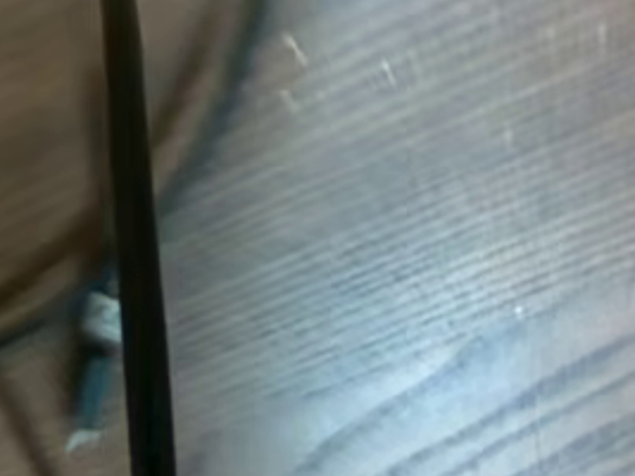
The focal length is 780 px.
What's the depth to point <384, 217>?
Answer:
7 inches
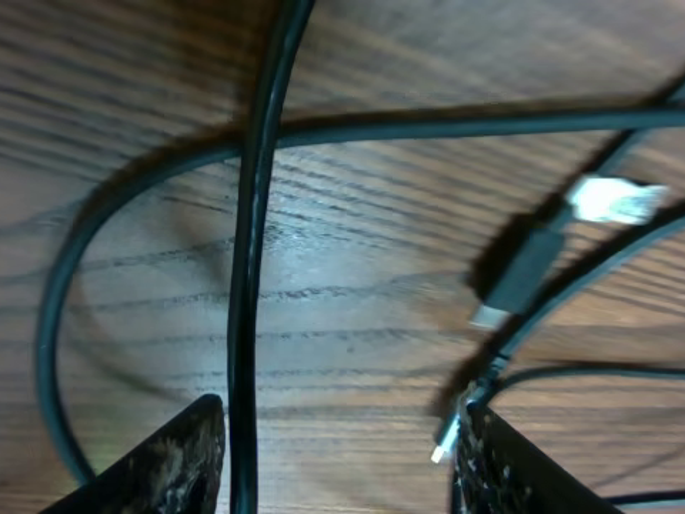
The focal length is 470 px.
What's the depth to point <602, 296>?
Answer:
5 inches
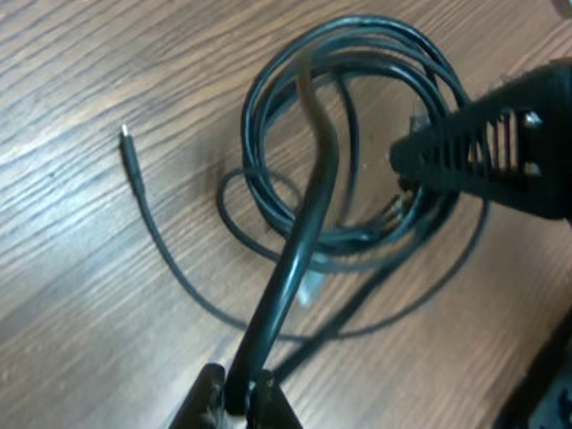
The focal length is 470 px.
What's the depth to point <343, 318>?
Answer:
13 inches
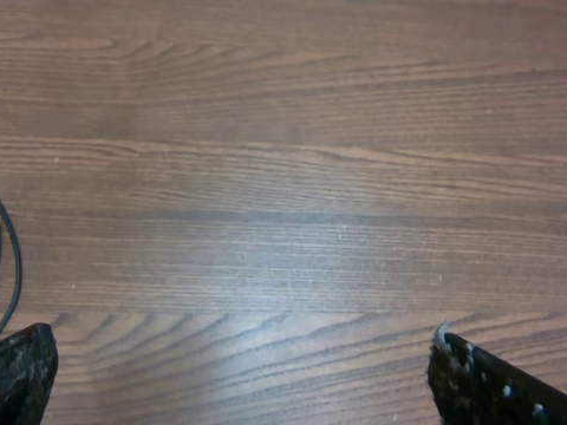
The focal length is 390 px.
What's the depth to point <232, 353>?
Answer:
12 inches
